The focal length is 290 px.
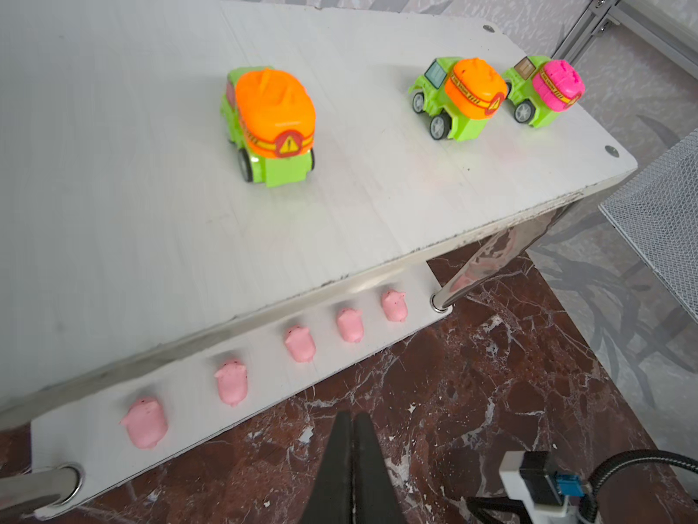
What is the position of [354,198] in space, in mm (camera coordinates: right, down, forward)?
(3, -28, 137)

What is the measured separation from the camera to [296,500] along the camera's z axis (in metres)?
0.359

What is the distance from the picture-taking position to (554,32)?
0.517m

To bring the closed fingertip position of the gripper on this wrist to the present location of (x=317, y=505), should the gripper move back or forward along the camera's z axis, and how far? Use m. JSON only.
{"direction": "back", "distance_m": 0.034}

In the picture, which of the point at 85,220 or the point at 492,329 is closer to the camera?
the point at 85,220

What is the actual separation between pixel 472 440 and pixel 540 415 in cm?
13.9

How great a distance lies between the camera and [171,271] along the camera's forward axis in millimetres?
102

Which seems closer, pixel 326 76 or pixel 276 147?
pixel 276 147

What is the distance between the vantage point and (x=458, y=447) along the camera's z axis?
1.398 feet

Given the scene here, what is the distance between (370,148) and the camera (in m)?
0.157

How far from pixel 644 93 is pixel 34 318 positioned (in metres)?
0.746

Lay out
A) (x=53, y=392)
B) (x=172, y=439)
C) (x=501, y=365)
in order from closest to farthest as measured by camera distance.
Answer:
(x=53, y=392), (x=172, y=439), (x=501, y=365)

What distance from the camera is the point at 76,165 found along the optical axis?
4.45 inches

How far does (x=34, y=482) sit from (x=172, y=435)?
97mm

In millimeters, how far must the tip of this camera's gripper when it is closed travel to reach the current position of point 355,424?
11

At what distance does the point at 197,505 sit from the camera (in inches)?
13.36

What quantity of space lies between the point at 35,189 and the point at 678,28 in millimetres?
709

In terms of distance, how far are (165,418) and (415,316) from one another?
12.90 inches

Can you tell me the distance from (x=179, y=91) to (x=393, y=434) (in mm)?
434

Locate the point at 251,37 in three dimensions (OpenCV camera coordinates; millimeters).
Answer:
(-59, -127, 180)

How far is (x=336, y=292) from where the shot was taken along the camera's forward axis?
12.1 cm

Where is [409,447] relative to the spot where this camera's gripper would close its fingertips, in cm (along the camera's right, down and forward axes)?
(8.4, 19.3, 31.8)

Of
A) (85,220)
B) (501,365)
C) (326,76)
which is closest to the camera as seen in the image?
(85,220)

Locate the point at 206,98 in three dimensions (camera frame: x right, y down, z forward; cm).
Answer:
(-6.9, -7.5, 14.6)

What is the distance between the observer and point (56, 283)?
9.2cm

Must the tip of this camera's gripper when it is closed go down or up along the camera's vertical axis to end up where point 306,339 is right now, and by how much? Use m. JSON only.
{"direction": "down", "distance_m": 0.038}

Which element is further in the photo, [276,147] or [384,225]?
[384,225]
